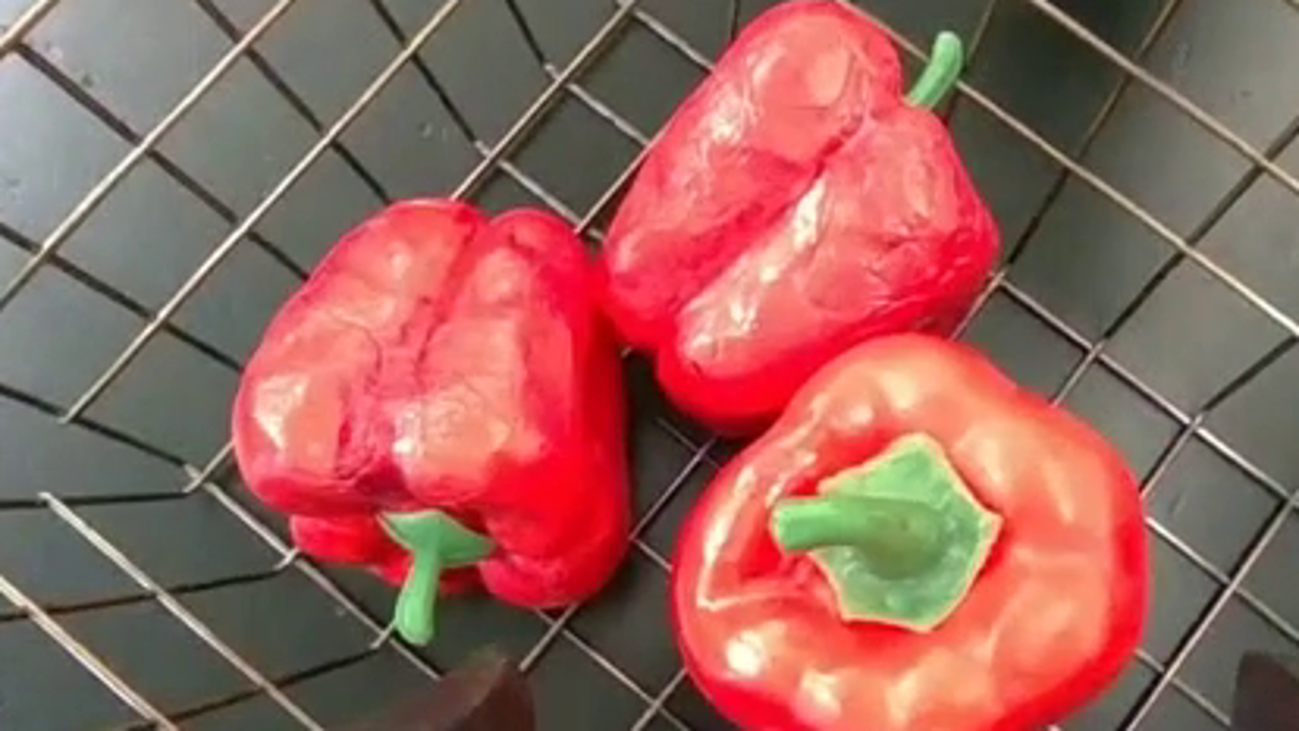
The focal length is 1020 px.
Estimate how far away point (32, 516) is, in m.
0.232
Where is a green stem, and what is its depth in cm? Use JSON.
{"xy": [949, 48], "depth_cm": 19.8}
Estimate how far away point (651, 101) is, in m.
0.248
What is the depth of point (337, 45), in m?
0.248
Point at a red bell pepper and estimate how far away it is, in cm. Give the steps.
Pixel: (431, 384)
Edges: (239, 468), (618, 367)
Span in pixels = √((618 - 239)² + (468 - 367)²) = 392 px
Physical span ≈ 7.0 cm
Depth = focal length · physical span / span in pixels = 1020 · 7.0 / 392 = 18.2 cm
